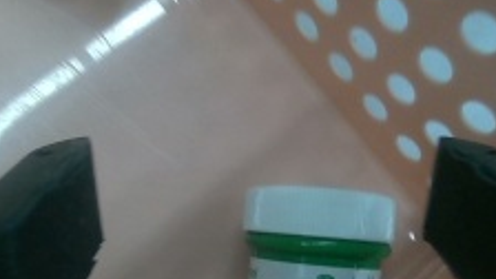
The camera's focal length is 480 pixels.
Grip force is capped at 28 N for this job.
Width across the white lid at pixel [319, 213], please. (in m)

From the image, the width of the white lid at pixel [319, 213] is estimated at 0.011 m.

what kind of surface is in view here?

It's a smooth, slightly shiny beige or pinkish surface with a streak of glare on it.

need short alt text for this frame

Capped container between dark gripper fingers

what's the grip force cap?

The grip force cap is 28 N.

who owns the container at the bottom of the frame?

Can't tell from a photo

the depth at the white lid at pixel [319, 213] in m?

The range from the camera to the white lid at pixel [319, 213] is 0.112 m.

